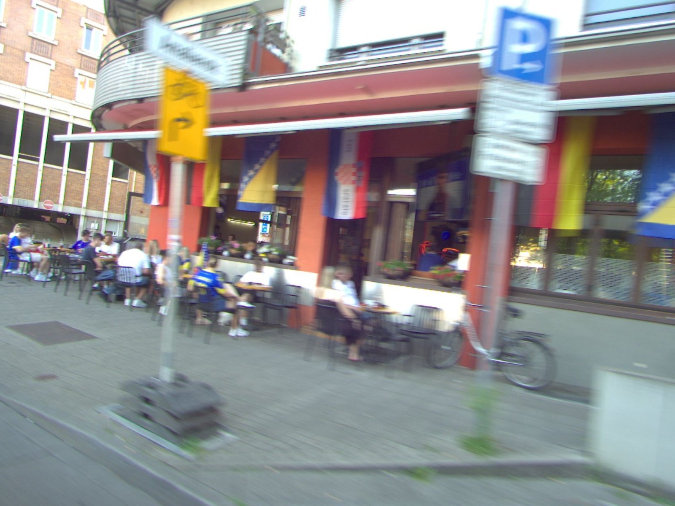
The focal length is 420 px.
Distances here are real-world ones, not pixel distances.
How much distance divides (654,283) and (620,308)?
1.54 metres

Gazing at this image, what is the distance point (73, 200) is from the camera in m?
29.4

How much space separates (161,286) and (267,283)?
73.1 inches

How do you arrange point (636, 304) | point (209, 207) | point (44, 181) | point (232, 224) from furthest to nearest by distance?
point (44, 181), point (232, 224), point (209, 207), point (636, 304)

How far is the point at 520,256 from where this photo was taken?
20.5 ft

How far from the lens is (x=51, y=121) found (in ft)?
96.1

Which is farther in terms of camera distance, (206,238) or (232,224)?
(232,224)

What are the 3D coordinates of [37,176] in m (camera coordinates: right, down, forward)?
(-19.68, -4.86, 28.21)

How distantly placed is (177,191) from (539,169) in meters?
8.46

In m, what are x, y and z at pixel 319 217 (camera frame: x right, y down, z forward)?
(-0.32, -0.64, 7.85)

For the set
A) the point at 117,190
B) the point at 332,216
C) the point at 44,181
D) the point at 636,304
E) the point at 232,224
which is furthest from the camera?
the point at 117,190

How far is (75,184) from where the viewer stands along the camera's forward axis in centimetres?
2944

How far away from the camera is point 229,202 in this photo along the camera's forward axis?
15532 millimetres

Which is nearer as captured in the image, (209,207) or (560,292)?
(560,292)

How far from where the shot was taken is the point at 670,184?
4.96m

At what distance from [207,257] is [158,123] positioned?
4.88m

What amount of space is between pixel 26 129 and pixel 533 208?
39.3m

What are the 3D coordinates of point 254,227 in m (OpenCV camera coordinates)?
(-3.16, -0.93, 16.08)

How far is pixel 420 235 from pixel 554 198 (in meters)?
9.89

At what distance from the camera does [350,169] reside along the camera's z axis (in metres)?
7.28

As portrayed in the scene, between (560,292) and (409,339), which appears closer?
(409,339)

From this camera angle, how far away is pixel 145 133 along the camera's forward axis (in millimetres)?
8616

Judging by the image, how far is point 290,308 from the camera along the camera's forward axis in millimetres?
8003
